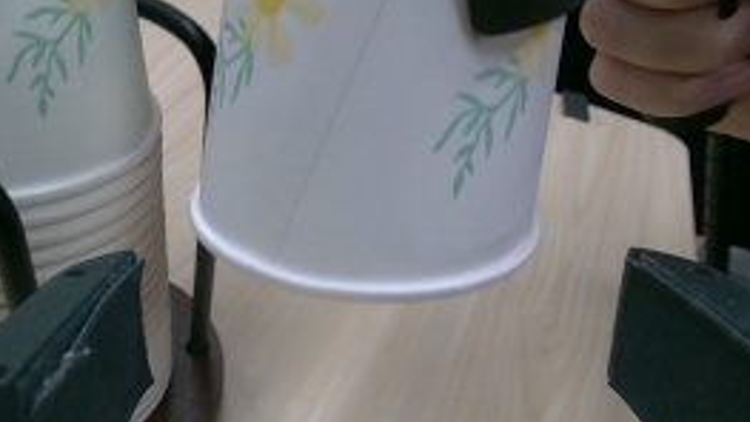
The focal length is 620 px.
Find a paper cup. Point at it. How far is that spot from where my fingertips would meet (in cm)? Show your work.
Where the fingertips would meet: pixel (372, 286), depth: about 11.4 cm
Paper cup: pixel (366, 195), depth: about 9.7 cm
Ahead = object depth - fingertip depth = 9.7 - 11.4 = -1.7 cm
Right of the fingertips: about -0.2 cm
Down from the fingertips: about -1.5 cm
Straight-line distance = sqrt(ahead^2 + right^2 + down^2) = sqrt((-1.7)^2 + (-0.2)^2 + (-1.5)^2) = 2.3 cm
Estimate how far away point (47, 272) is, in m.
0.138
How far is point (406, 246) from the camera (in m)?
0.101
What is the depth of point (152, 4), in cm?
15.9
